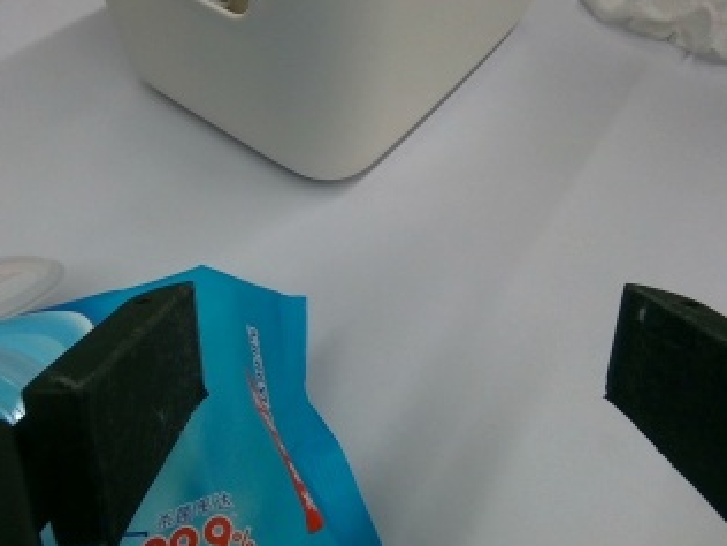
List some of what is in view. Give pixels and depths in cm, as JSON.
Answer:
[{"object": "blue wipes pack", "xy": [265, 457], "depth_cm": 13.6}]

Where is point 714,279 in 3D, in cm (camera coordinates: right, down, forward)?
(17.9, 0.4, 25.4)

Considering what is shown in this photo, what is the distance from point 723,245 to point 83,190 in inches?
13.30

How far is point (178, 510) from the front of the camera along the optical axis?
121 millimetres

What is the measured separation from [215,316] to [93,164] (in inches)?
6.28

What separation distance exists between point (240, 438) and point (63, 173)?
0.653ft

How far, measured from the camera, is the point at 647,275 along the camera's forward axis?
9.95 inches

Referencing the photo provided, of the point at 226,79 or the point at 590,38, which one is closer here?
the point at 226,79

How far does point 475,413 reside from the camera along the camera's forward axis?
208 mm

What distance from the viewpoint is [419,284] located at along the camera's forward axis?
9.45 inches

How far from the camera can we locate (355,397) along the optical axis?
0.681ft

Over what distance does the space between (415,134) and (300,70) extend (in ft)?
0.354

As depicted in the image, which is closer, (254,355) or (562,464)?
(254,355)

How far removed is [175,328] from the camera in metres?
0.086

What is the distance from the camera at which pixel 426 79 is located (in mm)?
263

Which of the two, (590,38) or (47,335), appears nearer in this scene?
(47,335)

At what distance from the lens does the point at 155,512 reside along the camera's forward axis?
0.392 feet

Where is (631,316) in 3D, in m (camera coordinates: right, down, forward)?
(0.045, 0.007, 0.084)
